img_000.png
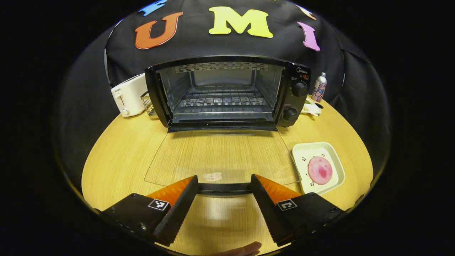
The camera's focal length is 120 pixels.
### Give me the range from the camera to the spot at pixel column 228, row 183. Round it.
Its depth is about 7 in.

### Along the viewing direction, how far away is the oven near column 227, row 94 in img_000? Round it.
The oven near column 227, row 94 in img_000 sits about 14 in away.

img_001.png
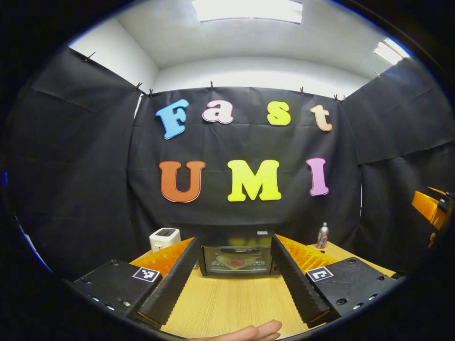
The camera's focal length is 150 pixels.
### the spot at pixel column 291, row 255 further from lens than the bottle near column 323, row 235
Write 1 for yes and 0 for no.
0

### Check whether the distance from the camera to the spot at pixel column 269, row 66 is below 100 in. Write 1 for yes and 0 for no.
1

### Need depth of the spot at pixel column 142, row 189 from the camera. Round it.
It's about 35 in away.

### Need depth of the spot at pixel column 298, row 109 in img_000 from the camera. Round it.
Its depth is about 9 in.

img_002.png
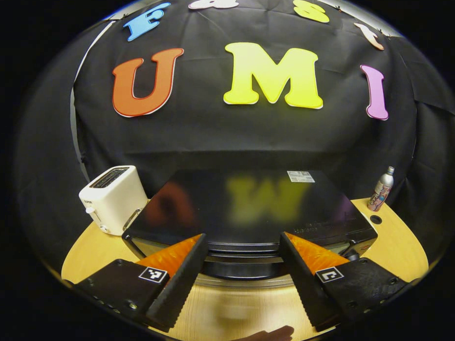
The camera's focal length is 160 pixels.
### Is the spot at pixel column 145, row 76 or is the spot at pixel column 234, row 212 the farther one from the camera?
The spot at pixel column 145, row 76 is the more distant one.

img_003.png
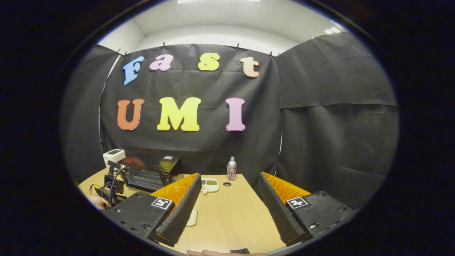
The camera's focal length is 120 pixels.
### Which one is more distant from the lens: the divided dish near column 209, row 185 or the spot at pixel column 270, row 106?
That's the spot at pixel column 270, row 106.

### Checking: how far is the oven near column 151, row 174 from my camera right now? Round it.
21 in, roughly.

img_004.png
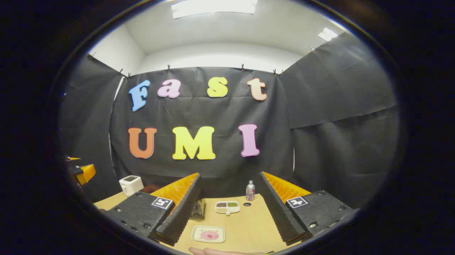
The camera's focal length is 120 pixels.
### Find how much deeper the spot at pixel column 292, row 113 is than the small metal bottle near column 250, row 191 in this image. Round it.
It's 10 in deeper.

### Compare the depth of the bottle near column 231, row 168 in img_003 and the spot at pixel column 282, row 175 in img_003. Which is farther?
Probably the spot at pixel column 282, row 175 in img_003.

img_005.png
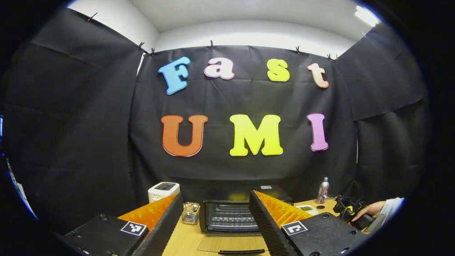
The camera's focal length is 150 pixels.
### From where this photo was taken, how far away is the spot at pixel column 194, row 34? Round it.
The spot at pixel column 194, row 34 sits about 59 in away.

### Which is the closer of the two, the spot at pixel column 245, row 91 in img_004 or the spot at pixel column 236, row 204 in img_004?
Going with the spot at pixel column 236, row 204 in img_004.

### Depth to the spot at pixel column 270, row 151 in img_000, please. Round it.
Depth: 9 in.

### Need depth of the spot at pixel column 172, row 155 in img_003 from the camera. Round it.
I'd say 31 in.

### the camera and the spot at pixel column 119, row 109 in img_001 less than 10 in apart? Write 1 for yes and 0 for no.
0

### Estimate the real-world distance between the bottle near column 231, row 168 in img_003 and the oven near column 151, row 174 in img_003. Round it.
About 21 in.

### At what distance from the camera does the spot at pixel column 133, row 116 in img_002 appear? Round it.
Looks like 18 in.

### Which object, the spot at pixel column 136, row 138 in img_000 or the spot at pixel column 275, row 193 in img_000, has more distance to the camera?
The spot at pixel column 136, row 138 in img_000.

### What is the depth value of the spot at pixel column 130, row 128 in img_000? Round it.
Roughly 12 in from the viewpoint.

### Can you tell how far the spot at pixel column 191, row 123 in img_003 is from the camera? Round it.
32 in from the camera.

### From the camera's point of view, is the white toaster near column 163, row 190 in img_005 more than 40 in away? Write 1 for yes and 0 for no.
0

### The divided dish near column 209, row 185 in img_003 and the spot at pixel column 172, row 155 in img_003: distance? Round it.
Around 15 in, point to point.

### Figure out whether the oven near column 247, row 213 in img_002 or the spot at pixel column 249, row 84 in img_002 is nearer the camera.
Pretty sure it's the oven near column 247, row 213 in img_002.

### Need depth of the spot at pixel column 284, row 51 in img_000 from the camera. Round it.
Roughly 16 in.

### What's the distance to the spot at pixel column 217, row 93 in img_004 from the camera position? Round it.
I'd estimate 37 in.

